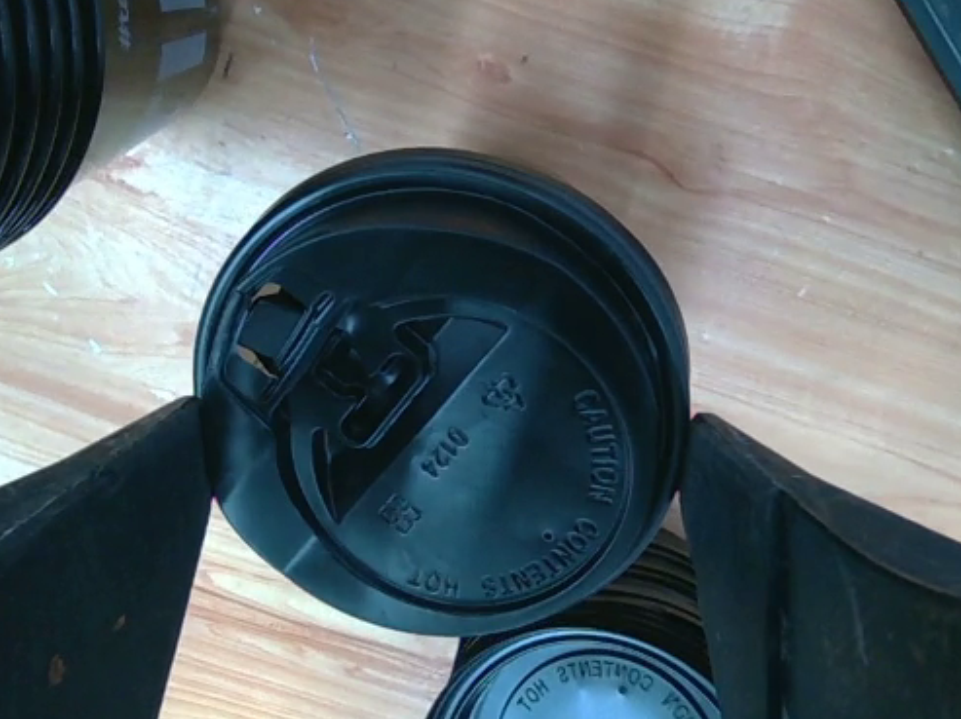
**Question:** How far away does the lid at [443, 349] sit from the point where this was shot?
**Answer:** Close to 132 millimeters.

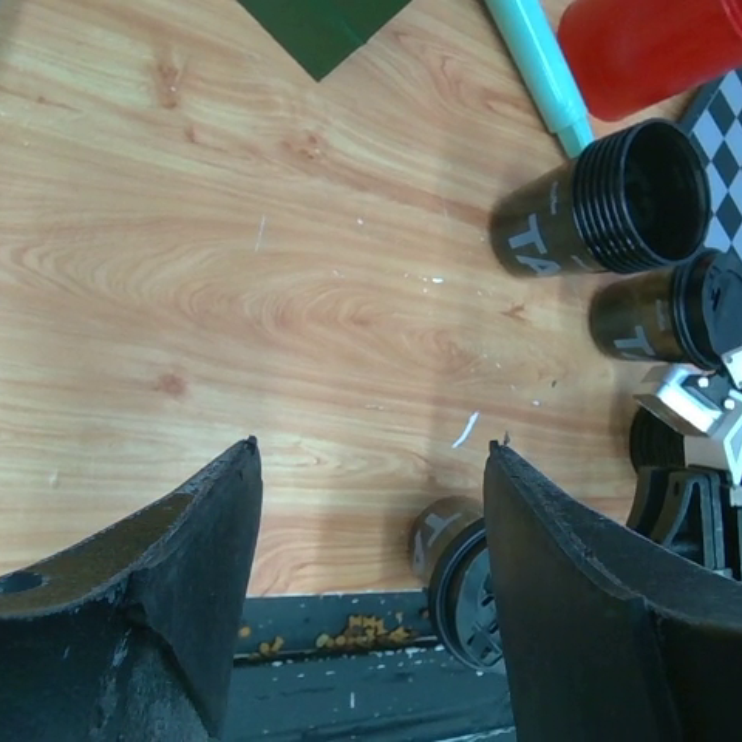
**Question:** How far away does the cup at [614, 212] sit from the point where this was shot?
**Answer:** Close to 386 millimeters.

